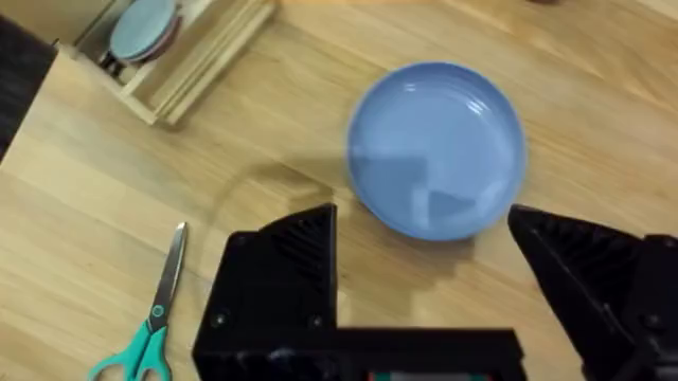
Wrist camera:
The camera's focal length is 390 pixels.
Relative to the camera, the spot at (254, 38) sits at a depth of seventeen inches.
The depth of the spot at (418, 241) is sixteen inches.
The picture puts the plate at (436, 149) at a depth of sixteen inches.
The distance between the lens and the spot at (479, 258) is sixteen inches.
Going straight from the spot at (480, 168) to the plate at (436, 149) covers two inches.
